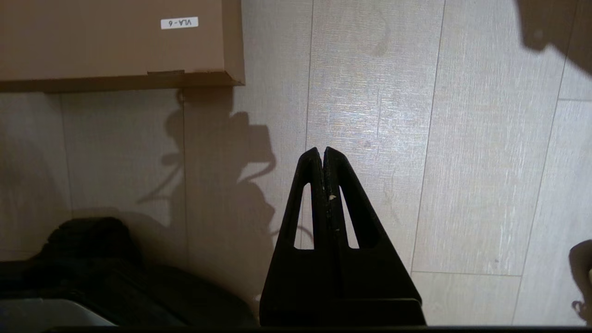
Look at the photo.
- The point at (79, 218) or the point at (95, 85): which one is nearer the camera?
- the point at (95, 85)
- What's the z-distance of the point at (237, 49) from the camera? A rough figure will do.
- 16 inches
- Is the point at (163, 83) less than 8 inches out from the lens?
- nope
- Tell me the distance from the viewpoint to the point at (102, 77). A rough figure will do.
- 14 inches
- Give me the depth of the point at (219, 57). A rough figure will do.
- 13 inches
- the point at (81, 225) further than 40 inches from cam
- nope
